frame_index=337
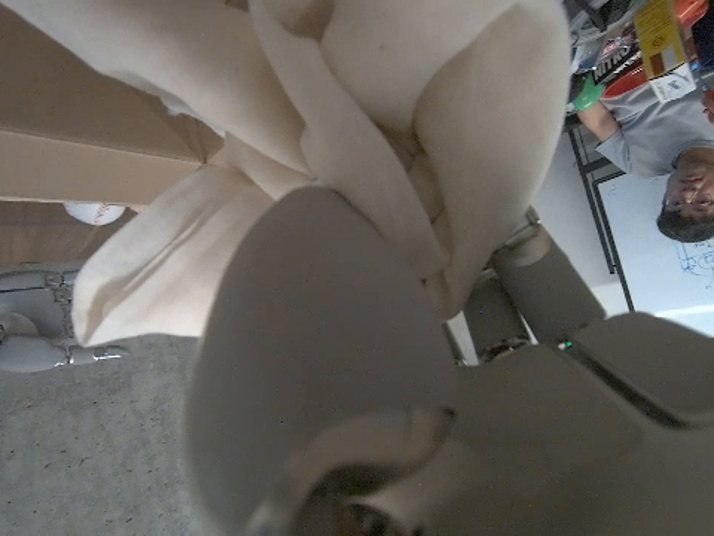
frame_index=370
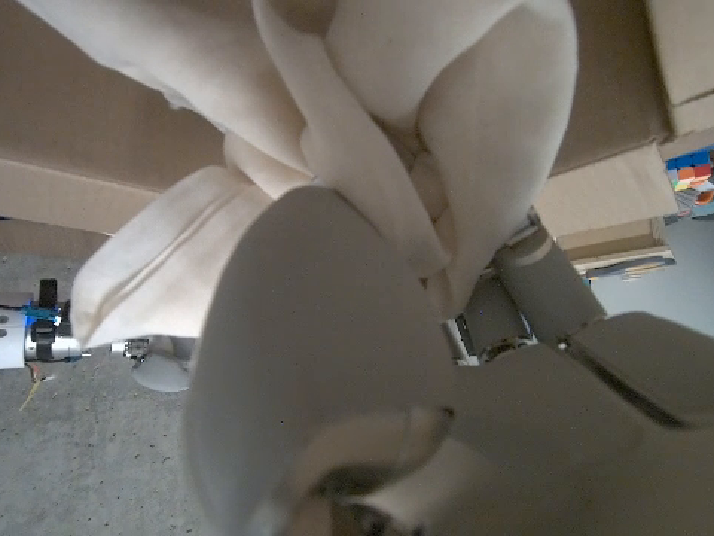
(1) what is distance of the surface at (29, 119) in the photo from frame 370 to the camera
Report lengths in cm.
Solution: The surface at (29, 119) in the photo from frame 370 sits about 16.2 cm away.
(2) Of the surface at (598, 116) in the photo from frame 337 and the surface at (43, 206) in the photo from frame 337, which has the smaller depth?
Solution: Pretty sure it's the surface at (43, 206) in the photo from frame 337.
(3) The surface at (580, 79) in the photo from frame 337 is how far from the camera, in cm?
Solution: The depth is 77.6 cm.
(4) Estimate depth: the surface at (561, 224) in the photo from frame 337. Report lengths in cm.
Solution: Close to 180.4 cm.
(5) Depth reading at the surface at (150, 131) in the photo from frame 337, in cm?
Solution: Around 30.2 cm.
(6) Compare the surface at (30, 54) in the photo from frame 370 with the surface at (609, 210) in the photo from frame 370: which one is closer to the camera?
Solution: The surface at (30, 54) in the photo from frame 370, it seems.
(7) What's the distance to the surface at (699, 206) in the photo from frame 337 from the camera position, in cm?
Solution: Roughly 115.6 cm.
